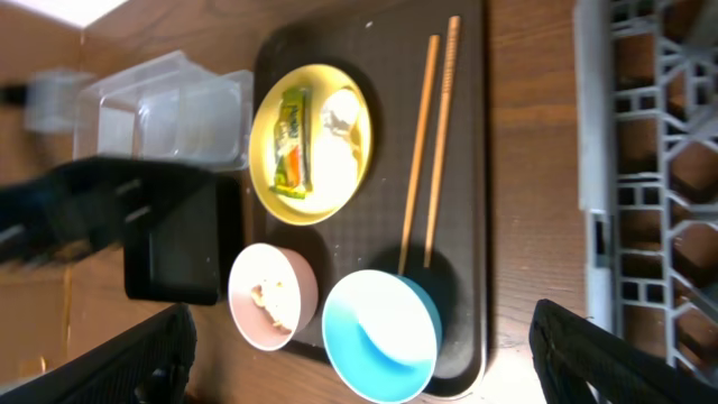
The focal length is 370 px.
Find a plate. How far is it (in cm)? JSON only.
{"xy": [338, 173], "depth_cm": 40.2}
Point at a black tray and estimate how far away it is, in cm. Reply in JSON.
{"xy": [367, 39], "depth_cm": 39.6}
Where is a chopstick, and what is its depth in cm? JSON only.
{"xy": [430, 69], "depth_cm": 35.2}
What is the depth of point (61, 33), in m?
0.832
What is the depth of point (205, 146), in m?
0.466
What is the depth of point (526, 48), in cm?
30.9
